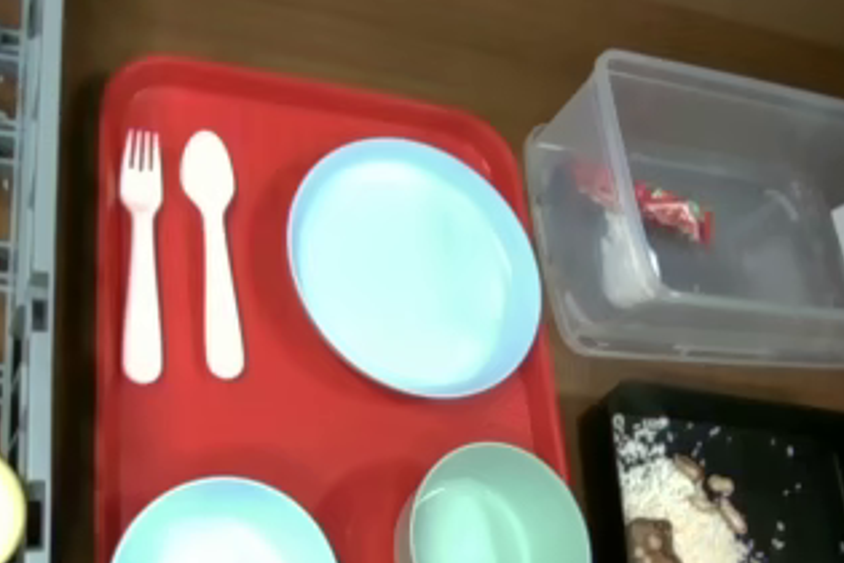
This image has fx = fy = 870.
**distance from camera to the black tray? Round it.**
Approximately 66 centimeters

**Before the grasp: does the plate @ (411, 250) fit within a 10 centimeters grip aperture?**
No

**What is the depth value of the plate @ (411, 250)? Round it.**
Approximately 58 centimeters

